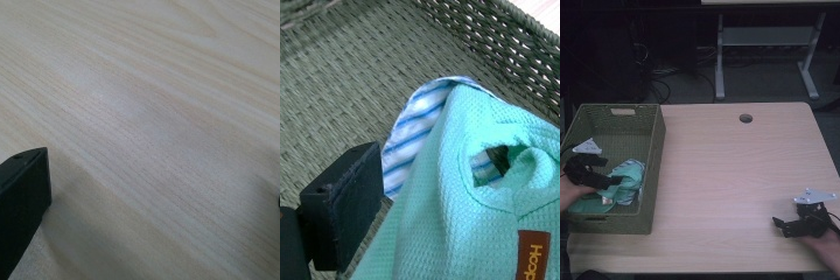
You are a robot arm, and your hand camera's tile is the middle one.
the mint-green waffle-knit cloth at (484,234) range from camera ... 10.9 cm
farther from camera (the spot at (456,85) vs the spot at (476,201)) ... The spot at (456,85)
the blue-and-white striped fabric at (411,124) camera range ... 17.8 cm
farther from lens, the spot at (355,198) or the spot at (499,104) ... The spot at (499,104)
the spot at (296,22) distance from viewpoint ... 26.6 cm
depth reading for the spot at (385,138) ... 20.6 cm
